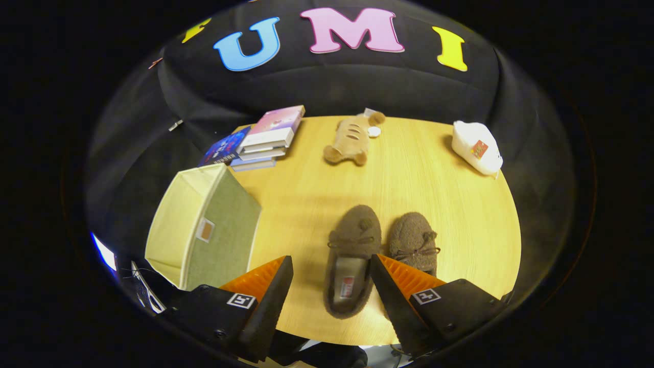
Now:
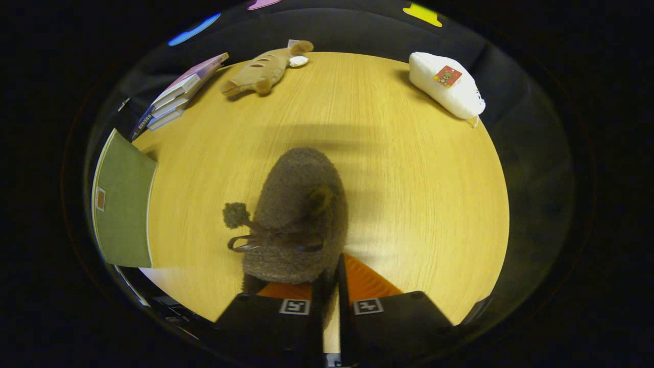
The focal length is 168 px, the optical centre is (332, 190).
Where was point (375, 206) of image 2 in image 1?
[443, 240]
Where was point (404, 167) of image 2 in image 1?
[455, 217]
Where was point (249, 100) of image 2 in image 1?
[348, 168]
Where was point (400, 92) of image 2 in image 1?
[447, 160]
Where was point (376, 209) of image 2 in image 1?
[443, 241]
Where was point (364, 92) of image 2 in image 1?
[426, 165]
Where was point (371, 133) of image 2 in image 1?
[436, 197]
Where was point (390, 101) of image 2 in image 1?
[443, 171]
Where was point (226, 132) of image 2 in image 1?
[337, 191]
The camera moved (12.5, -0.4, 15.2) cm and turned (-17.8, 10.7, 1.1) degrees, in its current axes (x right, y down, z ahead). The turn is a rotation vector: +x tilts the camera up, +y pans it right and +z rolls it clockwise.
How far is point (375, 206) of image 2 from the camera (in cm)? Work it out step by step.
Same point in image 1: (443, 240)
Lens distortion: too large to triangulate
Estimated depth ~ 19.3 cm
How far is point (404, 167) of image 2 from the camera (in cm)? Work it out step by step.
Same point in image 1: (455, 217)
Lens distortion: too large to triangulate
Estimated depth ~ 20.9 cm
